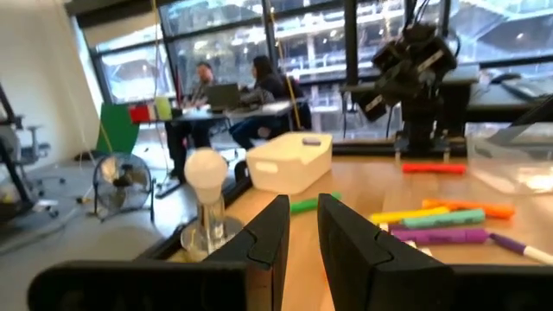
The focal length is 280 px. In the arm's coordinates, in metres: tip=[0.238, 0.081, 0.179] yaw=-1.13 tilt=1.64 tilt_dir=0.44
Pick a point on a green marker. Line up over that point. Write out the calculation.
Green marker: pixel (308, 204)
Where the gripper would land: below the picture
Error right in the picture ≈ 0.023 m
Error up in the picture ≈ 0.370 m
Picture right, in the arm's axes = (cos(yaw), sin(yaw)) = (cos(-1.13), sin(-1.13)) = (0.427, -0.904)
Picture up, in the arm's axes = (-sin(yaw), cos(yaw)) = (0.904, 0.427)
Move = error right × picture right + error up × picture up = 0.023 × (0.427, -0.904) + 0.370 × (0.904, 0.427) = (0.344, 0.137) m
Goal = tip + move = (0.238, 0.081) + (0.344, 0.137) = (0.582, 0.218) m
Distance to move = √(0.344² + 0.137²) = 0.370 m
Lined up to begin with (within 0.02 m)? 0.370 ≥ 0.02, so no
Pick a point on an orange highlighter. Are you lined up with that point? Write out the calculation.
Orange highlighter: pixel (498, 211)
Where the gripper would land: below the picture
Error right in the picture ≈ 0.298 m
Error up in the picture ≈ 0.274 m
Picture right, in the arm's axes = (cos(yaw), sin(yaw)) = (cos(-1.13), sin(-1.13)) = (0.427, -0.904)
Picture up, in the arm's axes = (-sin(yaw), cos(yaw)) = (0.904, 0.427)
Move = error right × picture right + error up × picture up = 0.298 × (0.427, -0.904) + 0.274 × (0.904, 0.427) = (0.375, -0.152) m
Goal = tip + move = (0.238, 0.081) + (0.375, -0.152) = (0.613, -0.071) m
Distance to move = √(0.375² + (-0.152)²) = 0.405 m
Lined up (within 0.02 m)? 0.405 ≥ 0.02, so no
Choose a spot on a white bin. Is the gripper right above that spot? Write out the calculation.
White bin: pixel (289, 163)
Where the gripper would land: below the picture
Error right in the picture ≈ -0.004 m
Error up in the picture ≈ 0.422 m
Picture right, in the arm's axes = (cos(yaw), sin(yaw)) = (cos(-1.13), sin(-1.13)) = (0.427, -0.904)
Picture up, in the arm's axes = (-sin(yaw), cos(yaw)) = (0.904, 0.427)
Move = error right × picture right + error up × picture up = -0.004 × (0.427, -0.904) + 0.422 × (0.904, 0.427) = (0.380, 0.184) m
Goal = tip + move = (0.238, 0.081) + (0.380, 0.184) = (0.618, 0.265) m
Distance to move = √(0.380² + 0.184²) = 0.422 m
Lined up (within 0.02 m)? 0.422 ≥ 0.02, so no
